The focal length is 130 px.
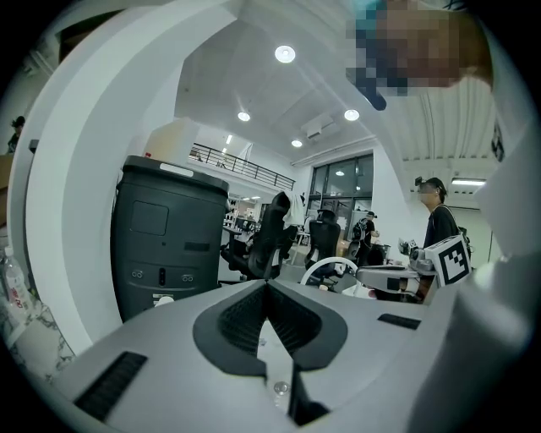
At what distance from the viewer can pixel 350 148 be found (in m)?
4.500

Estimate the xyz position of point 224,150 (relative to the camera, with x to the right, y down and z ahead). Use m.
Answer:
(-2.058, -3.035, 5.336)

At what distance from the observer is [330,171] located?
5781 millimetres

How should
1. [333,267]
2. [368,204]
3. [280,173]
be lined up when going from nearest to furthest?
[333,267], [368,204], [280,173]

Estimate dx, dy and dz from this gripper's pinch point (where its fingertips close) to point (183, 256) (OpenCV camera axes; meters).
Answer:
(-0.381, 0.122, 0.377)

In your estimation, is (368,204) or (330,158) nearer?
(368,204)

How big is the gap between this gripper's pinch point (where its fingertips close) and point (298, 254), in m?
3.038

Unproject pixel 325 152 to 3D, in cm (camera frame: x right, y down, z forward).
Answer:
(263.1, -298.0, 529.0)

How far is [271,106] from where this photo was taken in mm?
3802

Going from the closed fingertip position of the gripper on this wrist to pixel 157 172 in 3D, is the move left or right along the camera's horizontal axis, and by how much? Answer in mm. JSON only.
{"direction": "left", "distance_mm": 435}

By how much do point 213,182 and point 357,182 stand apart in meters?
5.866

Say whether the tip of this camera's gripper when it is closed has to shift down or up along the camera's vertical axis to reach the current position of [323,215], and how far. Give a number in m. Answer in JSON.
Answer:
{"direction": "up", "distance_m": 0.071}

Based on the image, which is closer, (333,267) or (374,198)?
(333,267)

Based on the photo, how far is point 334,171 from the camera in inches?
219.75

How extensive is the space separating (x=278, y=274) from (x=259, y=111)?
5416 mm

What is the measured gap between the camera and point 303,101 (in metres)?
3.404

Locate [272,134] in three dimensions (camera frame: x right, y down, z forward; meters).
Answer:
(0.156, -3.726, 5.165)

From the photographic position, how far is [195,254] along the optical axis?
52.1 centimetres

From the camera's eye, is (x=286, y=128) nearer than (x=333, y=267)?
No

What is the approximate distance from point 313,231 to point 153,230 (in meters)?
1.601

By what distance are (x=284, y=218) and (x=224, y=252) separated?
2.215ft

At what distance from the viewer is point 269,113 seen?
411.8cm

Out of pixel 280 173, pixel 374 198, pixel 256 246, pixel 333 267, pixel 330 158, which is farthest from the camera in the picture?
pixel 280 173

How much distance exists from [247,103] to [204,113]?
1.879 meters

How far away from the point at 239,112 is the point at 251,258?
5490 millimetres

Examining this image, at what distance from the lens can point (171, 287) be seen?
45.0 centimetres

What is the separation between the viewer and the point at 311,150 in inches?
227.01
